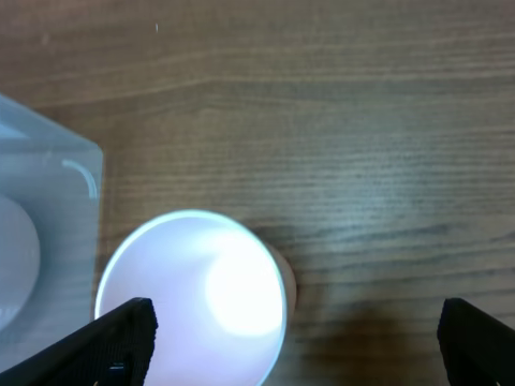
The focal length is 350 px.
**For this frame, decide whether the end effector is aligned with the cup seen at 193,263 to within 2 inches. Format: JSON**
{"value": false}

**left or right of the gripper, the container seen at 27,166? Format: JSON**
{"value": "left"}

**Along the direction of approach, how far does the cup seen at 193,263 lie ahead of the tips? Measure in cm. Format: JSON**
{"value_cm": 8.4}

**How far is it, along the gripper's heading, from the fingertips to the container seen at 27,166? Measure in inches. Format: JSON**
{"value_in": 3.5}

